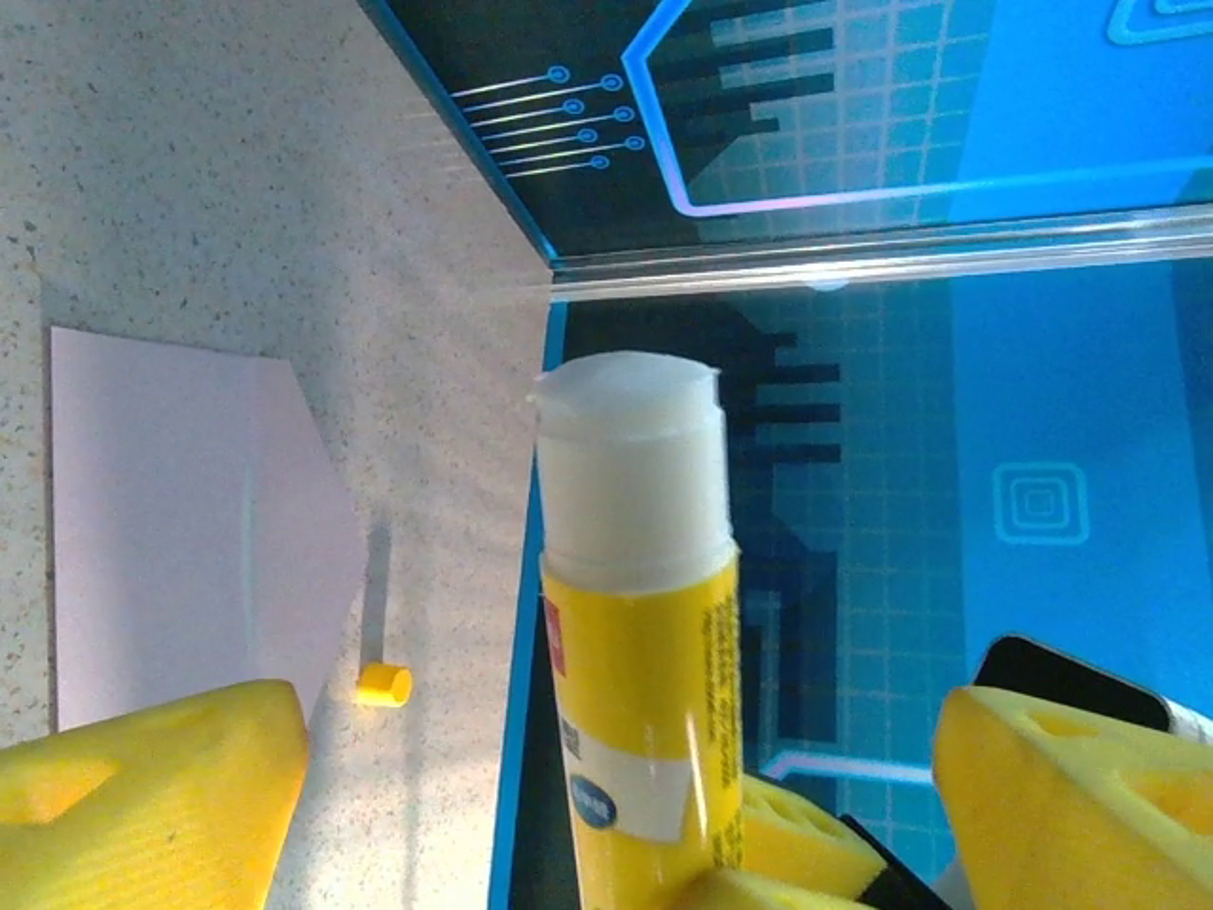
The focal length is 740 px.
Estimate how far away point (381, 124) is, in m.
0.50
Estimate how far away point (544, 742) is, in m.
0.74
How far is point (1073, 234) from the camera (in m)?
0.70
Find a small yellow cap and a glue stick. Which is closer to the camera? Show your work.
Small yellow cap: at (383, 685), depth ≈ 47.0 cm
Glue stick: at (635, 647), depth ≈ 8.5 cm
Compare the depths: 8.5 < 47.0
Answer: glue stick
